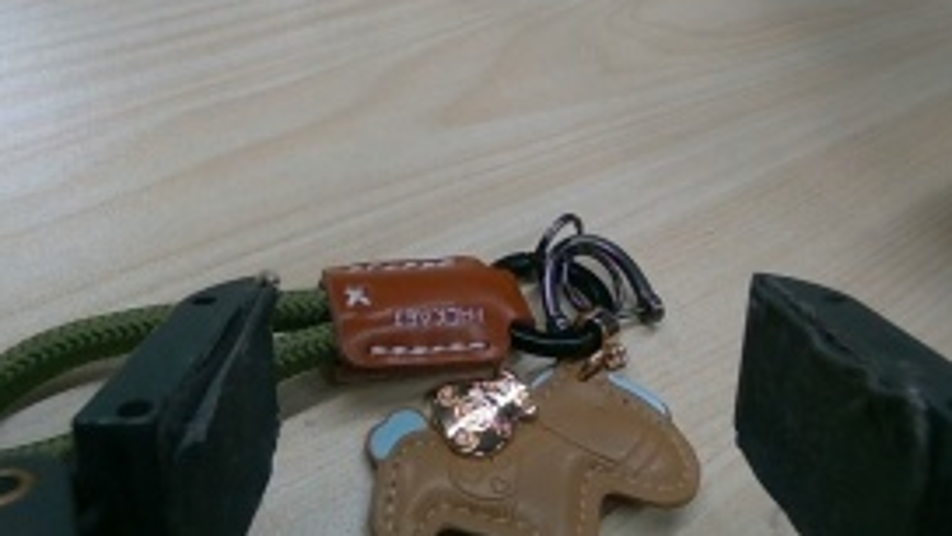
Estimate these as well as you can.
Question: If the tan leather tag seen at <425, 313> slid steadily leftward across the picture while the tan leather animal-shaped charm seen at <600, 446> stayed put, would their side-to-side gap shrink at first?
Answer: no

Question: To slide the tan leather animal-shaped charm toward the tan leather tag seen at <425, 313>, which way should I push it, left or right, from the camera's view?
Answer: left

